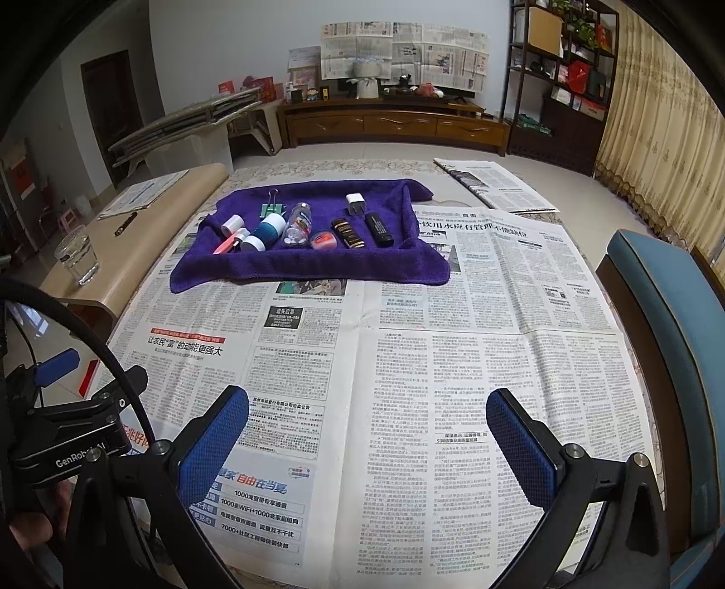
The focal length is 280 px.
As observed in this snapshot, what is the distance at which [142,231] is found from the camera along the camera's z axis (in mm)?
400

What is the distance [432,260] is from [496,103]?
8.314 ft

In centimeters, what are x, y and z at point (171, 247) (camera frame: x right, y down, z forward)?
(-37.6, -12.0, 42.9)

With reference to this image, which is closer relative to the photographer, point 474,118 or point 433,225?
point 433,225

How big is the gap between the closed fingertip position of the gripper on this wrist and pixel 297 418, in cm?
14.4

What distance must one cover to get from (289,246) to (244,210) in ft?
0.545

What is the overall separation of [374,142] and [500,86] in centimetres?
131.5

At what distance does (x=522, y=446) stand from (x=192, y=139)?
5.585 feet

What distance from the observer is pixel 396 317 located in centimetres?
31.2

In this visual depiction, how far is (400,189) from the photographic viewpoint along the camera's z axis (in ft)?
1.448

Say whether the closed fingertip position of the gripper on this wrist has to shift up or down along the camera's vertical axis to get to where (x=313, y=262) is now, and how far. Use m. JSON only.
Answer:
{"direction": "up", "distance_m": 0.095}

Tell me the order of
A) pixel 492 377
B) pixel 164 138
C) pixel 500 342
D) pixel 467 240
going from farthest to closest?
pixel 164 138
pixel 467 240
pixel 500 342
pixel 492 377

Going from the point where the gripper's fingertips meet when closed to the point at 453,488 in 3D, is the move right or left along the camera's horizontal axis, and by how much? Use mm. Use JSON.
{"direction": "right", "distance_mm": 72}

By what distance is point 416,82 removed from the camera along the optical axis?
63.03 inches

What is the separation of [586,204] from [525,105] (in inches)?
45.76

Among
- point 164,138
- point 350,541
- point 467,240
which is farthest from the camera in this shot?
point 164,138

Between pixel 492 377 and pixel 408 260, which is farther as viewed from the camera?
pixel 408 260

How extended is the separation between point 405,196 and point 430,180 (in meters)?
0.172

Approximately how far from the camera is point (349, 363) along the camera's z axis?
0.277 metres

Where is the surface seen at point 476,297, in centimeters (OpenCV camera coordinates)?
(13.5, -1.5, 32.9)

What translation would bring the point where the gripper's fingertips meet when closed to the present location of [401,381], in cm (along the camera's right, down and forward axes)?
(3.1, 3.3, 13.3)

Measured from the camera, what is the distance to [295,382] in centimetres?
26.3

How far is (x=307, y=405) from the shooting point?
0.248 m

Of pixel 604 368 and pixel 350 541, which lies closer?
pixel 350 541

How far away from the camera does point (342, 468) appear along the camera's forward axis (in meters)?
0.210

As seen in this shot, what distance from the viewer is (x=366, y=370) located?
0.271 meters

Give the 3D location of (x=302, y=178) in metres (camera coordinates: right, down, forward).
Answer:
(-0.148, -0.296, 0.568)
